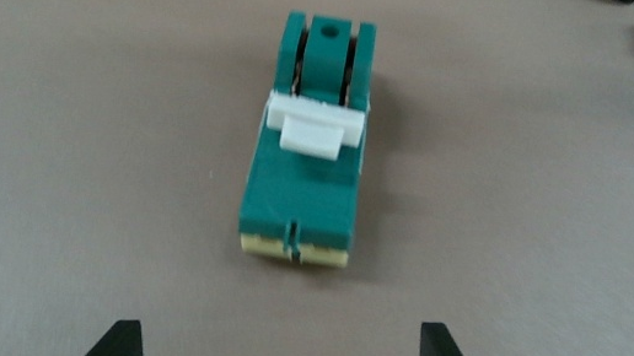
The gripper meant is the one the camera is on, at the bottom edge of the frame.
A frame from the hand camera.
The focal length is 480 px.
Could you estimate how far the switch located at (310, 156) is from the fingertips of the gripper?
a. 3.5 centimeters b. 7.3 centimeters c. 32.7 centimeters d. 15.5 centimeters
b.
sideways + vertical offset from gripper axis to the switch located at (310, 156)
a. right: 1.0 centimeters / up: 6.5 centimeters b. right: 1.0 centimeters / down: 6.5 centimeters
a.
